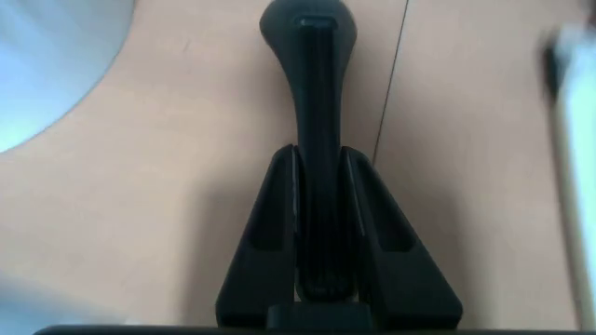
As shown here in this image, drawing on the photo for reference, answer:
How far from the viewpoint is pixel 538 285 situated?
5.22 inches

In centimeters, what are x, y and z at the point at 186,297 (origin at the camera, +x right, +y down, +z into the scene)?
(-5.0, 6.0, 13.9)

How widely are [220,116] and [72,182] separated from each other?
0.08 m

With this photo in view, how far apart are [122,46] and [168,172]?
0.269 ft

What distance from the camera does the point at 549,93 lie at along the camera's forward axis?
16.4cm

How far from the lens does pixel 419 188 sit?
5.97 inches

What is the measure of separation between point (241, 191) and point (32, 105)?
111 mm

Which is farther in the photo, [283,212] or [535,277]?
[535,277]

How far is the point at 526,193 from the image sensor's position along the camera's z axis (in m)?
0.15

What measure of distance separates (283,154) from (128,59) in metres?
0.12

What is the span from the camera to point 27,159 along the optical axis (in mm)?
160

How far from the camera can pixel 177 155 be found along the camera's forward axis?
0.16 meters

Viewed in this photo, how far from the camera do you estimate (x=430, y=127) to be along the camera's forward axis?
0.539ft

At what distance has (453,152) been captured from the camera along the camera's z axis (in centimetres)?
15.9

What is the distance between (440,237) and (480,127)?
66 mm

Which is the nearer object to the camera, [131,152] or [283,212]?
[283,212]

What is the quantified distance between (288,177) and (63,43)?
5.03 inches

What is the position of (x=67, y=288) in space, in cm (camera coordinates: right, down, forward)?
(-10.9, 5.9, 14.5)

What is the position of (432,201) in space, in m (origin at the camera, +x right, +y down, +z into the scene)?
(0.067, 0.018, 0.149)

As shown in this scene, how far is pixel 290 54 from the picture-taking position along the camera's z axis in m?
0.13
